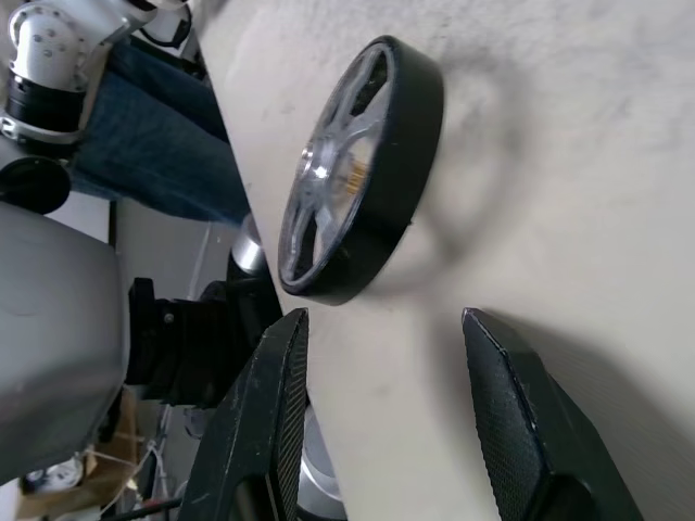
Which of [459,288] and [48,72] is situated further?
[48,72]

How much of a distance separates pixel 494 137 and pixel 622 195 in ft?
0.128

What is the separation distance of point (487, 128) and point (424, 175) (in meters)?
0.039

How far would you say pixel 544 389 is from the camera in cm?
7.2

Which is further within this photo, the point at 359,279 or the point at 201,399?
the point at 201,399

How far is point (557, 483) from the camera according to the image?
0.061 m

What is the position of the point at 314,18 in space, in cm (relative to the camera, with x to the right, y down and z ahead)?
(-1.5, -13.5, 24.0)

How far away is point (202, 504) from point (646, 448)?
0.251 feet

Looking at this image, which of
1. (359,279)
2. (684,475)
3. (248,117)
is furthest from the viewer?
(248,117)

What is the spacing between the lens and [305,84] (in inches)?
9.06

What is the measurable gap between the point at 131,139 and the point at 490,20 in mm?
858

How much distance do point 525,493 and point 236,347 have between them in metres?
0.322

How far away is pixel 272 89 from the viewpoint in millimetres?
267

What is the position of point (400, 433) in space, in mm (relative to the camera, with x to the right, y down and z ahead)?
(17, 50, 122)

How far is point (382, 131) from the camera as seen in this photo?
0.307 ft

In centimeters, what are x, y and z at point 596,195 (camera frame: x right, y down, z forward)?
(5.5, -1.4, 9.1)

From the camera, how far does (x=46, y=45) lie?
1.137 feet

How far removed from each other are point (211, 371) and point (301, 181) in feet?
0.807

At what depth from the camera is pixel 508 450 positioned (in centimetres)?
7.3

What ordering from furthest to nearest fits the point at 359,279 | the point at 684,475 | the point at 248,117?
the point at 248,117, the point at 359,279, the point at 684,475

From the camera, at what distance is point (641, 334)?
0.081 meters

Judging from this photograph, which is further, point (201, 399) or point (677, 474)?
point (201, 399)

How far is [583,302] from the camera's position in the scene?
89 millimetres
